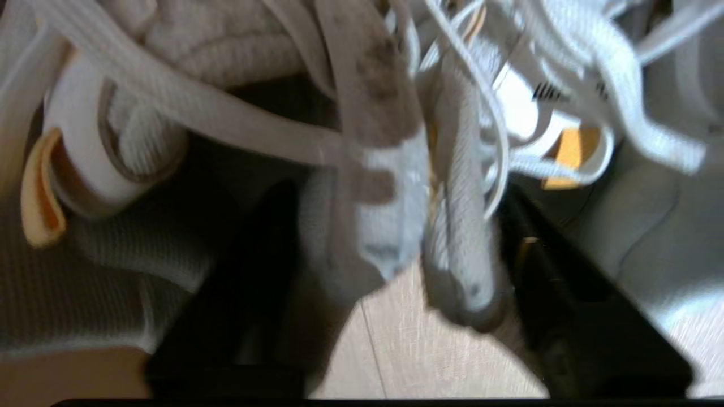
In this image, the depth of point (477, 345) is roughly 11.1 inches.
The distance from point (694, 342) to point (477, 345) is 7.5 inches.
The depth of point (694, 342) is 11.9 inches.
